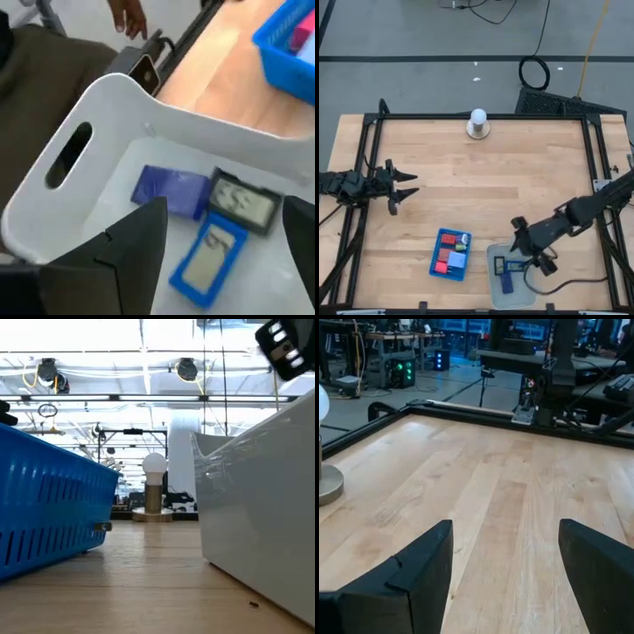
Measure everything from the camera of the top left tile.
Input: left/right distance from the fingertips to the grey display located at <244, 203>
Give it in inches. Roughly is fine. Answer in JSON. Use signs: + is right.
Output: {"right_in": 1}
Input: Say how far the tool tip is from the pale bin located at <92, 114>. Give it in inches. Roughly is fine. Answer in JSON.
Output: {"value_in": 6}
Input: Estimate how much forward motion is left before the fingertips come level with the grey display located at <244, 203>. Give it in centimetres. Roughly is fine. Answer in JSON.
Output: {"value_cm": 10}
